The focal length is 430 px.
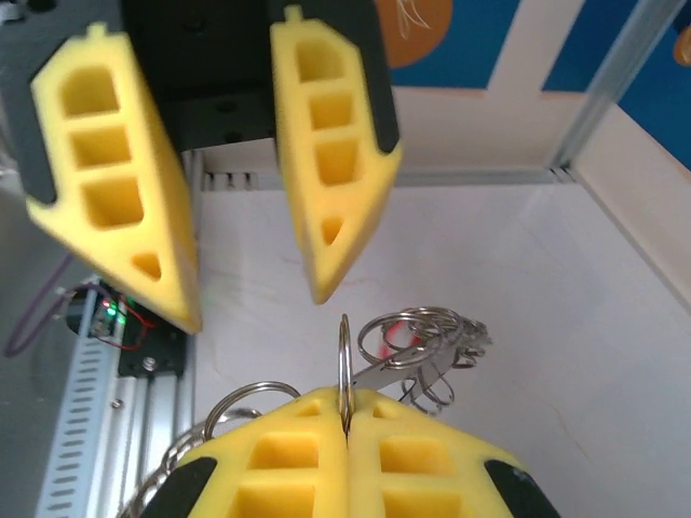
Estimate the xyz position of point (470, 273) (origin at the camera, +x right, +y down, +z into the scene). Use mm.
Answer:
(187, 21, 626)

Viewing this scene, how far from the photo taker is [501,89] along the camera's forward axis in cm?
75.0

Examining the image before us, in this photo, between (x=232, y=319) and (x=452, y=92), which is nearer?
(x=232, y=319)

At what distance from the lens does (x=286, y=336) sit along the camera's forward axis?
51.8cm

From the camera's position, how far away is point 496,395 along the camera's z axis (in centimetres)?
50.2

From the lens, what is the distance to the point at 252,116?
14.3 centimetres

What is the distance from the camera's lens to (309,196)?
0.09m

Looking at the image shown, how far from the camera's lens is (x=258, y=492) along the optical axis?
5.9 centimetres

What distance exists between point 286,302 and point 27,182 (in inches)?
18.60

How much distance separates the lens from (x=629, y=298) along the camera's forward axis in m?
0.63

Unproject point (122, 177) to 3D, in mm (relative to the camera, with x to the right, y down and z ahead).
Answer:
(-45, -17, 86)

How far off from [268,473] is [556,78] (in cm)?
87.4

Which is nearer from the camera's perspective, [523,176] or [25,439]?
[25,439]

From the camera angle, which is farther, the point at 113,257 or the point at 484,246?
the point at 484,246

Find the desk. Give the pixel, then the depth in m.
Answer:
(540, 292), 0.617 m

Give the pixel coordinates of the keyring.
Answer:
(343, 351)

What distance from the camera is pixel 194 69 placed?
0.404 ft

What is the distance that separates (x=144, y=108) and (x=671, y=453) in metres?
0.63

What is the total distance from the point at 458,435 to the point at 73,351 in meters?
0.52
